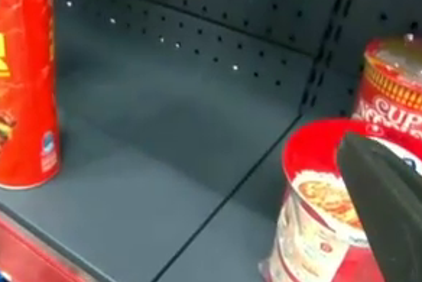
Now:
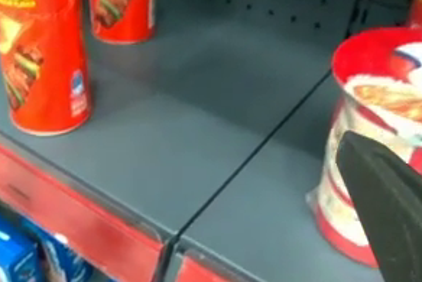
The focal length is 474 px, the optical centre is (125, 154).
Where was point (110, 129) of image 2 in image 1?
[78, 185]
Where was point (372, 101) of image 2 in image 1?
[314, 201]
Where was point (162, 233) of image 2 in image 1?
out of view
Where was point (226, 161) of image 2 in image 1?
[186, 223]
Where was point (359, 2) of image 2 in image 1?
[316, 66]
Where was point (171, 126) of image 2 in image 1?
[136, 184]
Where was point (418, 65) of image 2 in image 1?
hidden
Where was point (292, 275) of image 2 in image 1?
out of view
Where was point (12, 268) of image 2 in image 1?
out of view
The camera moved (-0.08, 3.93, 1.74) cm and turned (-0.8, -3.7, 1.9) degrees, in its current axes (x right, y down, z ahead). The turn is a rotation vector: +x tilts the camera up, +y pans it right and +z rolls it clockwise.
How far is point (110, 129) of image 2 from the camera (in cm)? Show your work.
Match in image 1: (78, 185)
Lens distortion: small
Corrected for the turn = (78, 185) rotated by (0.8, 3.7, -1.9) degrees = (110, 179)
Parallax in y = 179 - 129 = 50 px
Pixels from centre = 179 - 154 = 25 px
Depth = (focal length · move down - pixels from centre · move ahead) / parallax = (474 · 3.93 - 25 · 1.74) / 50 = (1862.82 - 43.5) / 50 = 1819.32 / 50 = 36.4 cm
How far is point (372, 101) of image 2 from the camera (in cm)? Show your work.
Match in image 1: (314, 201)
Lens distortion: small
Corrected for the turn = (314, 201) rotated by (0.8, 3.7, -1.9) degrees = (352, 189)
Parallax in y = 189 - 101 = 88 px
Pixels from centre = 189 - 154 = 35 px
Depth = (focal length · move down - pixels from centre · move ahead) / parallax = (474 · 3.93 - 35 · 1.74) / 88 = (1862.82 - 60.9) / 88 = 1801.92 / 88 = 20.5 cm
